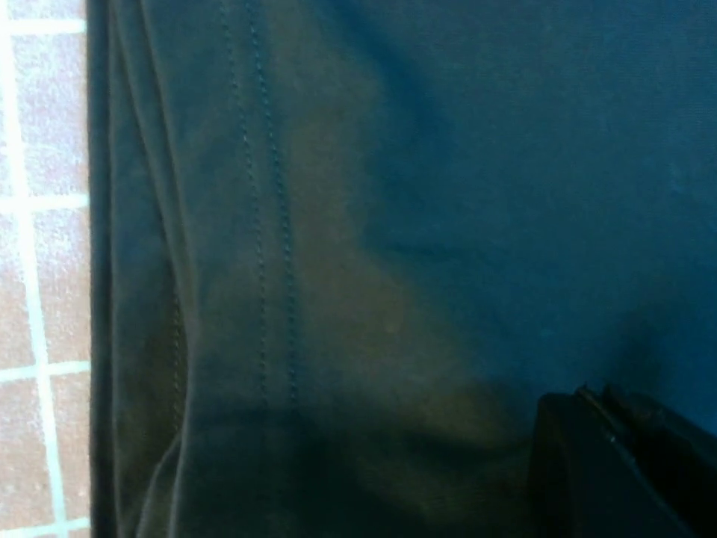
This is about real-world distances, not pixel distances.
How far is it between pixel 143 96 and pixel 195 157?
0.022 meters

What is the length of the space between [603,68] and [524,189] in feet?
0.103

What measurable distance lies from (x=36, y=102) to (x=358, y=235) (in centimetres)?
8.1

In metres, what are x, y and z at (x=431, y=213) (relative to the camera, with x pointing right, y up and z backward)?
(0.015, 0.012, -0.142)

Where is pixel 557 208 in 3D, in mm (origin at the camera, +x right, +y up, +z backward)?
(43, 13, -148)

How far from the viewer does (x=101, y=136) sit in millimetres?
153

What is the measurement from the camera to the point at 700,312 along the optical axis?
152 mm

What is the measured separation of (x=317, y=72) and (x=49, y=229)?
73mm

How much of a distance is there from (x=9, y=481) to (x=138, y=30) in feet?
0.363

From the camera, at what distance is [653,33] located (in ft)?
0.495

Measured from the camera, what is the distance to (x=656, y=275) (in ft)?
0.495

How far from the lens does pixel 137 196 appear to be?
0.504 ft

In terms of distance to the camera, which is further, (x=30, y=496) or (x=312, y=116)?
(x=30, y=496)

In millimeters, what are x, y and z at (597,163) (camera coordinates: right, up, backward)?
(52, 23, -150)

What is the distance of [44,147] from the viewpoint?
15.4 cm

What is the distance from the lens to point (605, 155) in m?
0.150

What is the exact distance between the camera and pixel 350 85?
140 millimetres

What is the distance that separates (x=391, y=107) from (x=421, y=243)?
0.095 feet

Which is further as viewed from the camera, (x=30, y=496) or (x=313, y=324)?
(x=30, y=496)

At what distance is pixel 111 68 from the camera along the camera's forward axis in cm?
15.3
